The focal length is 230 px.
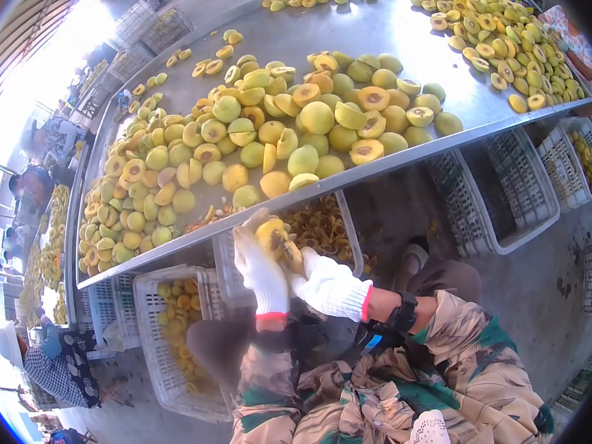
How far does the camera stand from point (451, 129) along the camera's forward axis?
337mm

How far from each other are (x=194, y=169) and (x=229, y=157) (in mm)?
88

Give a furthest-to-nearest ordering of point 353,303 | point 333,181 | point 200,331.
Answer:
point 200,331
point 333,181
point 353,303

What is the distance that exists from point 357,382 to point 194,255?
2.615ft

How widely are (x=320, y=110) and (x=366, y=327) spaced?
0.358m

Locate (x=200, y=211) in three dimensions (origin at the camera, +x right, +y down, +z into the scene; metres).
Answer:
(-0.213, -0.022, 0.478)

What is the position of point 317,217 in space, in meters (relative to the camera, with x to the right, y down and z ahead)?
(0.062, -0.013, 0.664)

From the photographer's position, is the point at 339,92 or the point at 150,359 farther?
the point at 150,359

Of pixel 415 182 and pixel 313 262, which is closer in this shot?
pixel 313 262

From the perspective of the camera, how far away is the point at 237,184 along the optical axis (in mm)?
435

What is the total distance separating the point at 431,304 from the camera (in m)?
0.238

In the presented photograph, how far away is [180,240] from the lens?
15.75 inches

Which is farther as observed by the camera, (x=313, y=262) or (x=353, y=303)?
(x=313, y=262)

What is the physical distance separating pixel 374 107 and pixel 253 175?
27.8 cm

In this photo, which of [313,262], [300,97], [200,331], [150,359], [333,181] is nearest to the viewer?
[313,262]

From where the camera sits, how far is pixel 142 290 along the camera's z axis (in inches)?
26.14

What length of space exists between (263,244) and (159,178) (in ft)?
1.091

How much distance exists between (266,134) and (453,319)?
44.5 centimetres

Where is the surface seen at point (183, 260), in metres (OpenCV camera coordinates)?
(-0.478, 0.165, 0.874)

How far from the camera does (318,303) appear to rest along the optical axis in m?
0.265

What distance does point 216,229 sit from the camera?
1.274 feet

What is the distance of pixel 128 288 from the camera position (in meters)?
0.772

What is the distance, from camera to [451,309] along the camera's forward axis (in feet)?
0.727
